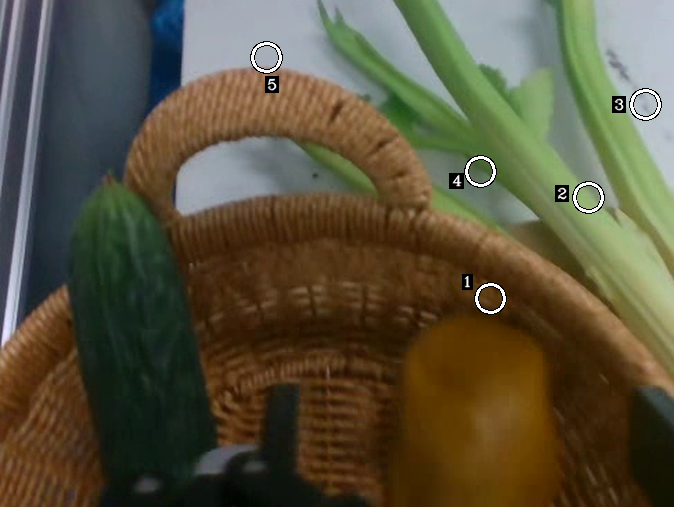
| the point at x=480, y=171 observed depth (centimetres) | 36.0 |
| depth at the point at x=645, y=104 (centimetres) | 36.9 |
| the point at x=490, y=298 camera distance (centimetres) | 28.7 |
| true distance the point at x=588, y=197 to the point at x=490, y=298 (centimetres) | 5.5 |
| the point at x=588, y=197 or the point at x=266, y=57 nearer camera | point at x=588, y=197 |
